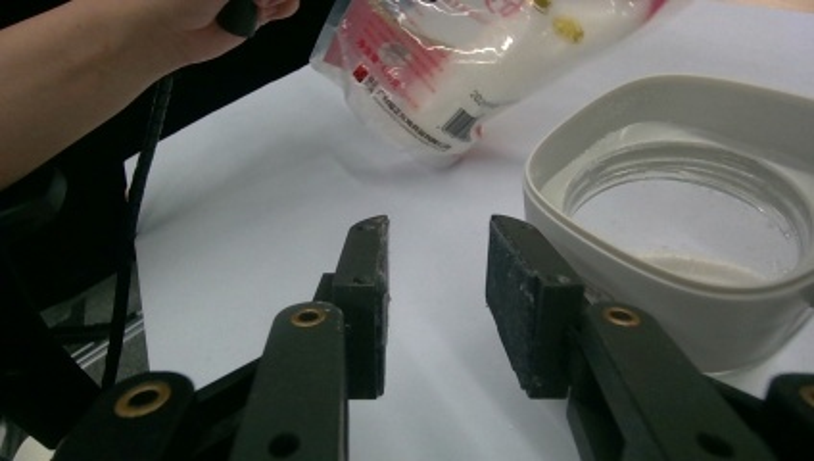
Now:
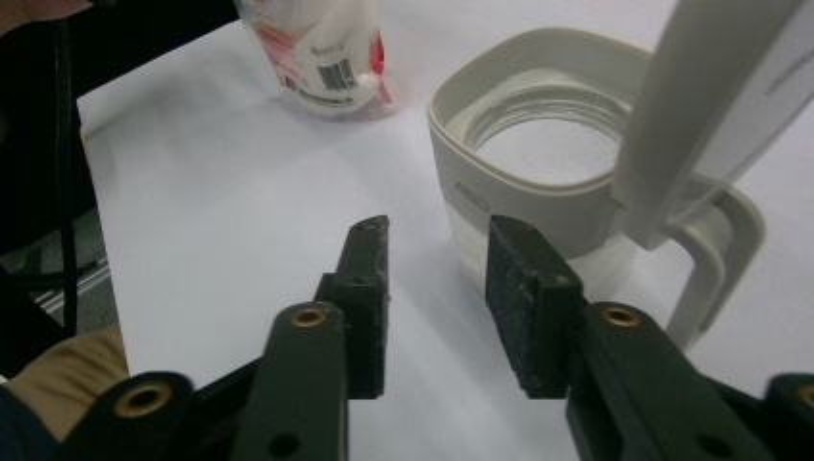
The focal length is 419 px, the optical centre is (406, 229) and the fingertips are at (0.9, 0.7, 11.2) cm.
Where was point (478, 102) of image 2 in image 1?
[573, 164]
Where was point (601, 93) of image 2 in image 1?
[731, 149]
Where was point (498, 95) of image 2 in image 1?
[596, 154]
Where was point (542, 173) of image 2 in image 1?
[634, 239]
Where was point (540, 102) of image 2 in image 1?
[648, 161]
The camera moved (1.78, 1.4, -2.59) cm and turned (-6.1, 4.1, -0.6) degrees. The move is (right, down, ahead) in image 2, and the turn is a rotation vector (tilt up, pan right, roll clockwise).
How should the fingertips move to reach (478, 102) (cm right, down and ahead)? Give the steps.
Same point in image 1: (573, 164)
Lens distortion: small
Without the rotation = (573, 164) rotated by (6.1, -4.1, 0.6) degrees = (543, 121)
Parallax in x = 543 - 478 = 65 px
Pixels from centre = 543 - 406 = 137 px
Depth = (focal length * move right - pixels from centre * move ahead) / parallax = (419 * 1.78 - 137 * (-2.59)) / 65 = (745.82 - (-354.83)) / 65 = 1100.65 / 65 = 16.9 cm
Right of the camera = (x - centre x) * depth / focal length = (478 - 406) * 16.9 / 419 = 2.9 cm
Down from the camera = (y - centre y) * depth / focal length = (102 - 229) * 16.9 / 419 = -5.1 cm
Offset = (right, down, depth) - fingertips = (2.9, -5.1, 16.9) - (0.9, 0.7, 11.2) = (2.0, -5.8, 5.7) cm
Would closing now pinch that exact spot? no
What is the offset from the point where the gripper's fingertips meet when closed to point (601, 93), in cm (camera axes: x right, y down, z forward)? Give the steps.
Same point in image 1: (731, 149)
Lens distortion: small
Without the rotation = (731, 149) rotated by (6.1, -4.1, 0.6) degrees = (694, 110)
Parallax in x = 694 - 601 = 93 px
Pixels from centre = 694 - 406 = 288 px
Depth = (focal length * move right - pixels from centre * move ahead) / parallax = (419 * 1.78 - 288 * (-2.59)) / 93 = (745.82 - (-745.92)) / 93 = 1491.74 / 93 = 16.0 cm
Right of the camera = (x - centre x) * depth / focal length = (601 - 406) * 16.0 / 419 = 7.4 cm
Down from the camera = (y - centre y) * depth / focal length = (93 - 229) * 16.0 / 419 = -5.2 cm
Offset = (right, down, depth) - fingertips = (7.4, -5.2, 16.0) - (0.9, 0.7, 11.2) = (6.5, -5.9, 4.8) cm
Would closing now pinch that exact spot? no
